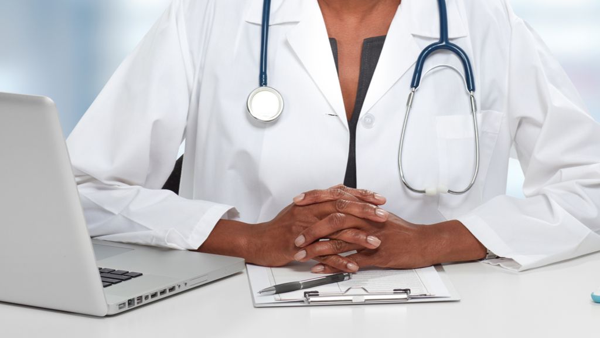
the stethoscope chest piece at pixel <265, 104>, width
The stethoscope chest piece at pixel <265, 104>: about 2.0 in.
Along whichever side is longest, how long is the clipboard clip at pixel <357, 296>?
Looks like 4.4 in.
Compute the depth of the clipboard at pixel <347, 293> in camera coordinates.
The camera is 43.1 in from the clipboard at pixel <347, 293>.
